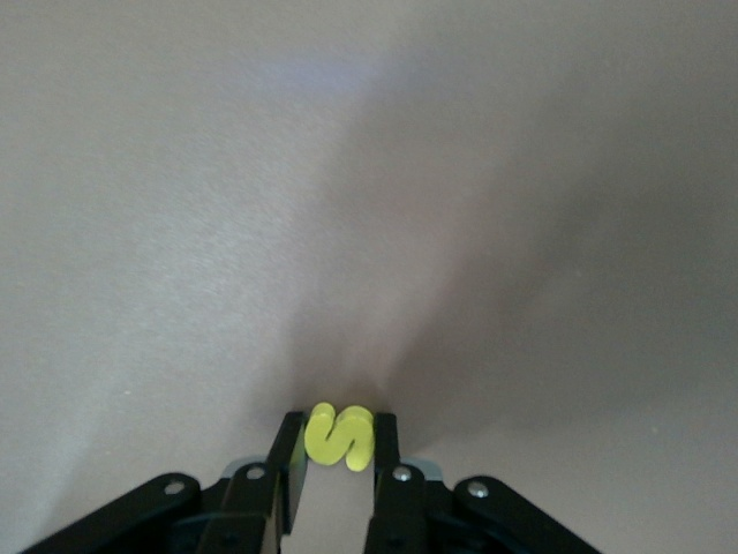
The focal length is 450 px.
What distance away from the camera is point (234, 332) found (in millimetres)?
155

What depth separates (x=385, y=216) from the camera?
14.6 centimetres

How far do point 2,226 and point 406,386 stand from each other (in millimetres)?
152

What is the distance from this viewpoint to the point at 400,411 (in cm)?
15.6

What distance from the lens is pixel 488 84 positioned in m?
0.137

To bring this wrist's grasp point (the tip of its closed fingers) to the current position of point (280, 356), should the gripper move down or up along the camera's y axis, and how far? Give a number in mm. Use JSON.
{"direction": "up", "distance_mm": 33}

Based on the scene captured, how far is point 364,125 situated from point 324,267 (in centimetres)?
4.8

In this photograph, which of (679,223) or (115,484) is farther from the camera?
(115,484)

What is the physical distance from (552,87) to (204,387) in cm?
15.3

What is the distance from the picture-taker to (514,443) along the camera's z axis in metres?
0.155

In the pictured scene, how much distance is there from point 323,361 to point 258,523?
0.218 ft

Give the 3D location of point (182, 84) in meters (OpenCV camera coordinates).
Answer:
(-0.061, -0.063, 0.143)

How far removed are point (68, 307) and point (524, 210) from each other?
0.528ft

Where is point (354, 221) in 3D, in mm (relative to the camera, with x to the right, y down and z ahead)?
(-6, -19, 146)

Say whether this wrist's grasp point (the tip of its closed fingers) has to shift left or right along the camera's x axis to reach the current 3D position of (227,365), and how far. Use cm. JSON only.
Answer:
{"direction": "left", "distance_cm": 4.0}

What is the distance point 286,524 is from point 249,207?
9.8 centimetres

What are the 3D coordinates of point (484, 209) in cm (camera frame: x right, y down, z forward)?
(3.6, -2.2, 14.3)

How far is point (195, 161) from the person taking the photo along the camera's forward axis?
147mm

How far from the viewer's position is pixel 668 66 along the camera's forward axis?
0.436 ft

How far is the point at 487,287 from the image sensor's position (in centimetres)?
14.7

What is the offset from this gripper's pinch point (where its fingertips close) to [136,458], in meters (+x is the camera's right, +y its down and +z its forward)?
(-0.077, 0.008, 0.002)

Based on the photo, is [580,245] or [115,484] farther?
[115,484]

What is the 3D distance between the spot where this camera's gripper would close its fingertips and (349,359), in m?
0.033

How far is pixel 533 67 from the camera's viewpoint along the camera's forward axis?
0.135m
